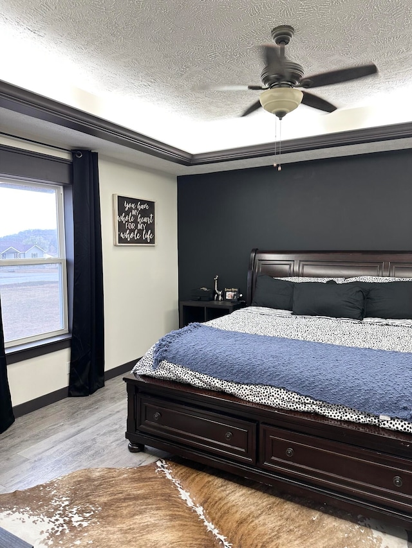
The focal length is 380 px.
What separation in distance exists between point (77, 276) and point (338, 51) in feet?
9.24

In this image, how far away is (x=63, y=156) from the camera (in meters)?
3.60

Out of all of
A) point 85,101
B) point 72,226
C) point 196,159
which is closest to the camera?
point 85,101

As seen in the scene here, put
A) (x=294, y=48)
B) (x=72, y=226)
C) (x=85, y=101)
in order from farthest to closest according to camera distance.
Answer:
(x=72, y=226)
(x=85, y=101)
(x=294, y=48)

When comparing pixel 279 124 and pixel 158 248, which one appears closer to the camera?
pixel 279 124

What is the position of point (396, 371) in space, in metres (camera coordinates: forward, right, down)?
(2.07, 1.02, 0.53)

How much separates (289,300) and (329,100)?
1.87 meters

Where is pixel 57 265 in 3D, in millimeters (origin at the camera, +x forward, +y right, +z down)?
(3762, -1453, -82)

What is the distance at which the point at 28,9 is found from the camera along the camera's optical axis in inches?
76.9

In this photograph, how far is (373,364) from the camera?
7.14 feet

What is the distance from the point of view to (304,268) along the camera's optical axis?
423 cm

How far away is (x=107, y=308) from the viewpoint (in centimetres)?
412

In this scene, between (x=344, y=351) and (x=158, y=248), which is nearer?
(x=344, y=351)

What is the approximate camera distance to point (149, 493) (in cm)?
226

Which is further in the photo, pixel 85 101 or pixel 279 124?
pixel 279 124

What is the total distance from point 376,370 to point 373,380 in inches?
5.3

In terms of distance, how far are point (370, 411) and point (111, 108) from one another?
120 inches

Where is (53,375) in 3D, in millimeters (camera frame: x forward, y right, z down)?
(3586, -1427, 949)

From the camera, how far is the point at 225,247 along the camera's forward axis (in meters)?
4.88

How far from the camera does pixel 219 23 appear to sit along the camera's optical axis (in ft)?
6.75

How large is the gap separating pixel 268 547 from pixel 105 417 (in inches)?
72.4

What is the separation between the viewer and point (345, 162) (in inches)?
161

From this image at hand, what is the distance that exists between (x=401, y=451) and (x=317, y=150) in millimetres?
2846
